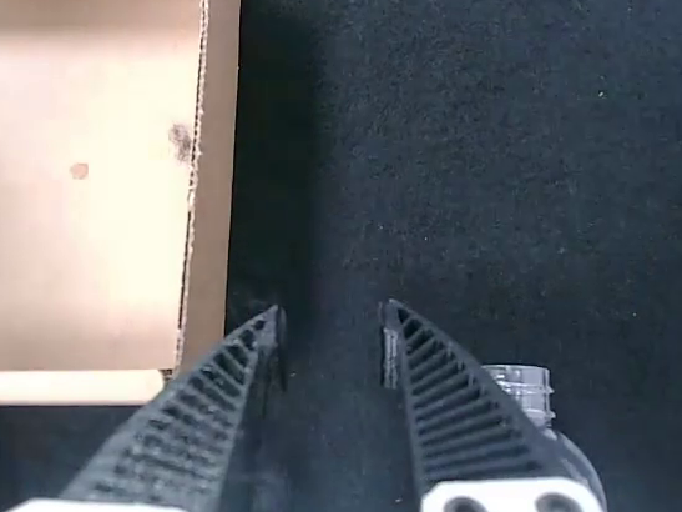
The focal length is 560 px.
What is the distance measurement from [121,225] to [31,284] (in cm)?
3.4

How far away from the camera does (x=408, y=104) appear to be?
7.61 inches

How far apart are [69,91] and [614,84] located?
187 mm

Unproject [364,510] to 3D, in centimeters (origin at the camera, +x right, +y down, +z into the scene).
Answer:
(0.7, 7.3, 16.4)

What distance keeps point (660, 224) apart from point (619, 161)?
0.92 inches

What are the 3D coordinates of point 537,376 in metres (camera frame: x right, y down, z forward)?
(0.053, 0.033, 0.154)

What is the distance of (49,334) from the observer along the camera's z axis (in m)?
0.180

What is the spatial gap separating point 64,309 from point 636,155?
190 millimetres

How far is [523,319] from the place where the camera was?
17.2cm

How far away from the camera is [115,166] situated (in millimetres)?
191

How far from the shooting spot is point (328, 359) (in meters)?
0.175

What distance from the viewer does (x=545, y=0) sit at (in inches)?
7.84

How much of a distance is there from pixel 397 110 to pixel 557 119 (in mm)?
53

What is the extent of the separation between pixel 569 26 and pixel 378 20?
66 millimetres

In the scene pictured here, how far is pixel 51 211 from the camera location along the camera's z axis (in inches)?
7.44

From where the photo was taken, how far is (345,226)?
18.4 centimetres

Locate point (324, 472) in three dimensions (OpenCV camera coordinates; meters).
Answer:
(-0.005, 0.064, 0.167)

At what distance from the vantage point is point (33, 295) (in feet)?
0.600
